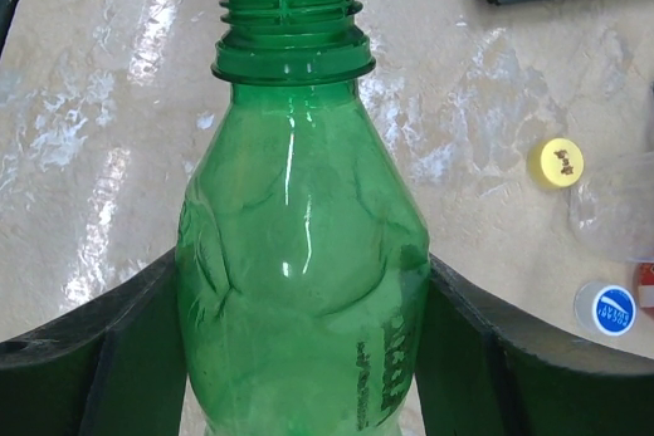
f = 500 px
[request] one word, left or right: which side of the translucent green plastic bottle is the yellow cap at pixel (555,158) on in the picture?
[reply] right
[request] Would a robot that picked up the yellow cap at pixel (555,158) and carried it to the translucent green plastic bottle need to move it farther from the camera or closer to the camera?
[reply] closer
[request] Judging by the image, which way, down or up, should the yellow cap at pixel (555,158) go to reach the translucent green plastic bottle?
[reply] down
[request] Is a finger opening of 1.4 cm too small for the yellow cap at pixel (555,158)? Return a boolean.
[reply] true
